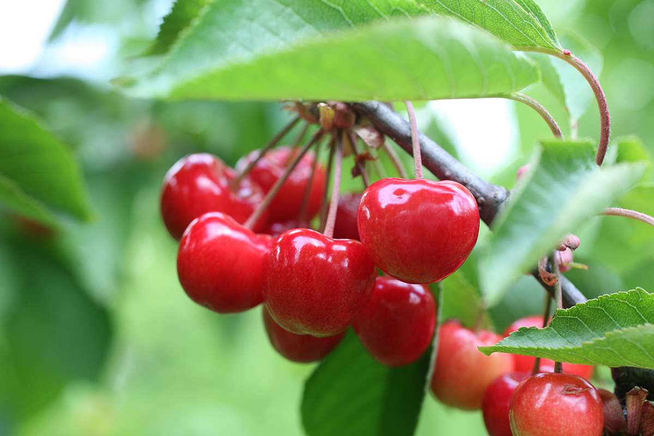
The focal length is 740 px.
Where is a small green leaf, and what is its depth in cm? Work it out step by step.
Position in the image: (550, 210)
Opposite edges: (480, 284), (622, 163)
Size in pixels = √((622 − 480)² + (284 − 163)²) = 187 px
Physical size ≈ 3.3 cm
Distance from the camera = focal length × physical size / size in pixels = 740 × 3.3 / 187 = 13.1 cm
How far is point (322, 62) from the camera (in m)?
0.130
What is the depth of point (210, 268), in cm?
20.3
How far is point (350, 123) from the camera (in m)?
0.216
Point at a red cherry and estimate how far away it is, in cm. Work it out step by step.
Position in the image: (418, 226)
Opposite edges: (358, 220), (477, 233)
Size in pixels = √((477 − 358)² + (233 − 220)²) = 120 px
Physical size ≈ 2.7 cm
Distance from the camera = focal length × physical size / size in pixels = 740 × 2.7 / 120 = 16.7 cm
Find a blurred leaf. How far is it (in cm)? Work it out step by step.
Position in the image: (337, 61)
Opposite edges: (117, 80), (530, 61)
Size in pixels = √((530 − 117)² + (80 − 61)²) = 413 px
Physical size ≈ 7.7 cm
Distance from the camera = focal length × physical size / size in pixels = 740 × 7.7 / 413 = 13.8 cm
